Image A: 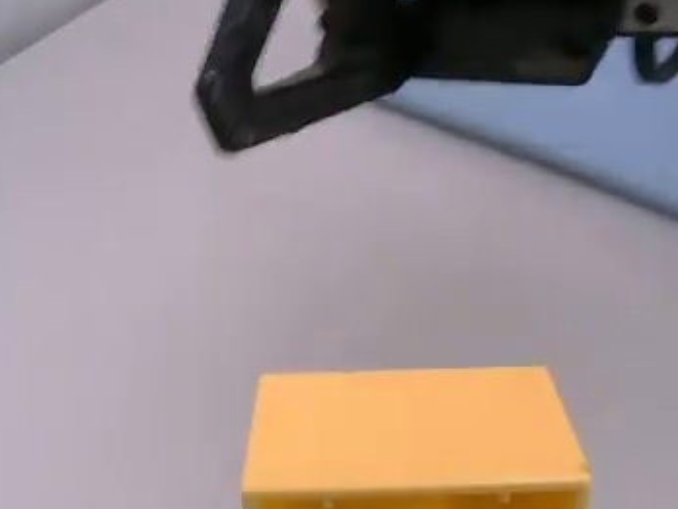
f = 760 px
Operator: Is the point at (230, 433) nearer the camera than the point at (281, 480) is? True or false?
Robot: false
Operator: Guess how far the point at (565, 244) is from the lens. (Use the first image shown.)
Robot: ~46.6 centimetres
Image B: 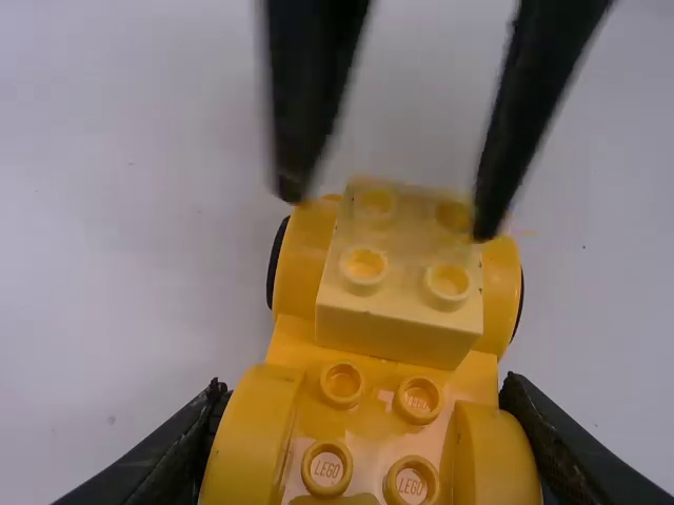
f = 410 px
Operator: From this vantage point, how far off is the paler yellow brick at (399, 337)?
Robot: ~8.3 centimetres
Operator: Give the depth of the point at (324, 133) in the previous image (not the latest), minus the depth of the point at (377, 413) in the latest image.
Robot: 43.3 centimetres
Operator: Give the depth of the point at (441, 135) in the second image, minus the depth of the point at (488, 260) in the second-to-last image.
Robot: -27.6 centimetres
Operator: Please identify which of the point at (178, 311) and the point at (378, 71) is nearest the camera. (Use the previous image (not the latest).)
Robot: the point at (378, 71)
